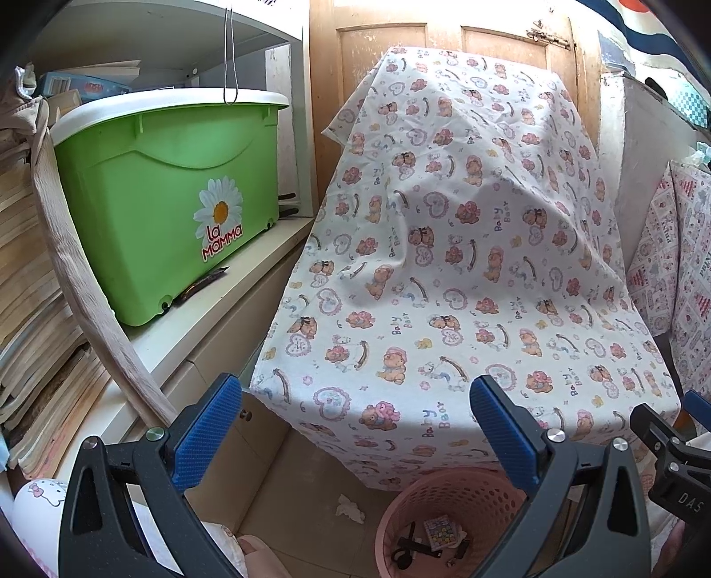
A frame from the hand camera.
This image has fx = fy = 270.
* **the bear-print cloth at 444,266 observed depth:** 35.4 cm
* **less depth (the white cabinet at 213,320 vs the green La Mamma bin at 169,200):** The green La Mamma bin
* **closer: the crumpled white tissue at 350,508 or the pink perforated wastebasket at 462,502:** The pink perforated wastebasket
* **line length the green La Mamma bin at 169,200 to the spot at 585,283:** 59.7 cm
* **range to the spot at 432,116:** 35.3 cm
* **sensor-to-spot at 186,323 distance:** 29.1 cm
* **the spot at 252,334 z-depth:** 41.8 cm
* **distance between the crumpled white tissue at 350,508 and the bear-print cloth at 444,266:** 52.0 cm
